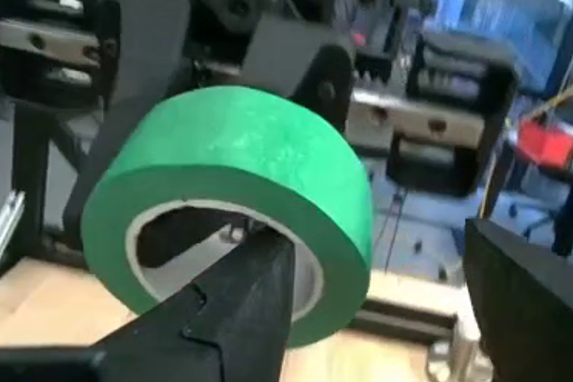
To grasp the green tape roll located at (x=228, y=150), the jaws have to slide left.
